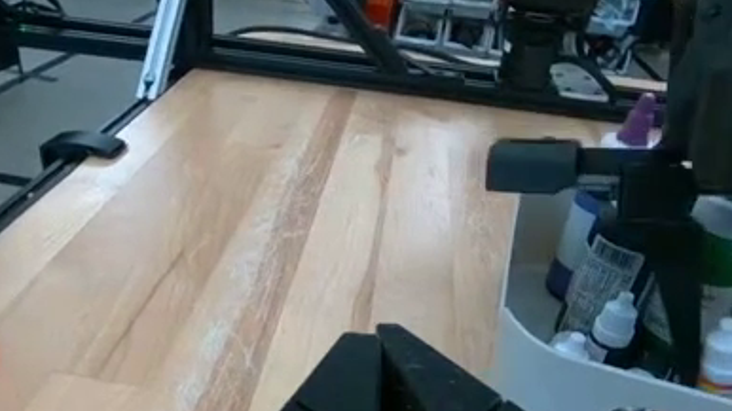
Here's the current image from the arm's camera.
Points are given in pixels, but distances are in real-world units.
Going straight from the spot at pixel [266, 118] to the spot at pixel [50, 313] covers 308 millimeters.
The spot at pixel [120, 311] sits 311 millimeters from the camera.
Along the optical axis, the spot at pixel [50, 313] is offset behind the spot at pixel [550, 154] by 60 millimeters.
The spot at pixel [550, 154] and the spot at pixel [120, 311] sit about 223 millimeters from each other.
